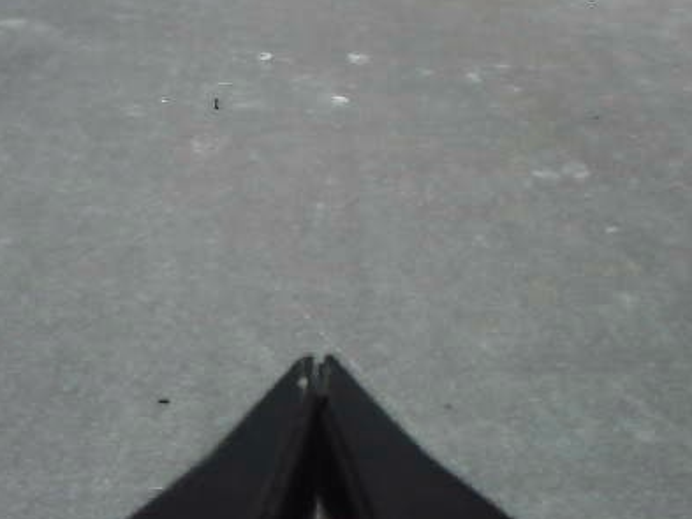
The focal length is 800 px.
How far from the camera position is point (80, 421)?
0.276 m

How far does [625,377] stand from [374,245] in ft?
0.402

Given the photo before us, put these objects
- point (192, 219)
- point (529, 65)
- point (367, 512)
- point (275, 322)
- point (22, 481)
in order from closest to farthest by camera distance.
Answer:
point (367, 512)
point (22, 481)
point (275, 322)
point (192, 219)
point (529, 65)

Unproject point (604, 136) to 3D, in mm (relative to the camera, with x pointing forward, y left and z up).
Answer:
(482, -154, 74)

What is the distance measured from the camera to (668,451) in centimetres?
28.5

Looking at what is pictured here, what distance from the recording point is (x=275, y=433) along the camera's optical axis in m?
0.102

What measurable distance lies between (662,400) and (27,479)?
0.225 m

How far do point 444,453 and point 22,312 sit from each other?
17.4 cm

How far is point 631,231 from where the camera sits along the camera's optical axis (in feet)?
1.305

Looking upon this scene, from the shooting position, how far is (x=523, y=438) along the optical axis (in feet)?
0.934

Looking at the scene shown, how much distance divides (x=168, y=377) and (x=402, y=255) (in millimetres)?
126

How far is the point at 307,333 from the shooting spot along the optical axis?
12.63 inches

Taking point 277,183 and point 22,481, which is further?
point 277,183

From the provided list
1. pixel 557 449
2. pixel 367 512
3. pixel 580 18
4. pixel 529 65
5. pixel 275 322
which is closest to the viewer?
pixel 367 512

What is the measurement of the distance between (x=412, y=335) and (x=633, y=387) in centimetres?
8.4

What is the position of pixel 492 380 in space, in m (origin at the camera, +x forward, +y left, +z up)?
(0.307, -0.055, -0.046)

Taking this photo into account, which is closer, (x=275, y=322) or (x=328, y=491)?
(x=328, y=491)

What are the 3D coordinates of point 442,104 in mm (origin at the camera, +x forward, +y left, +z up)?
(507, -62, 99)

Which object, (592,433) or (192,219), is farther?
(192,219)

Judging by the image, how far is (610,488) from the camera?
27.0 centimetres

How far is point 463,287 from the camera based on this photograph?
0.351m

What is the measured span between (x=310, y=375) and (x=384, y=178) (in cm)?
30.8

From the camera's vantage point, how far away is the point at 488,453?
27.8cm
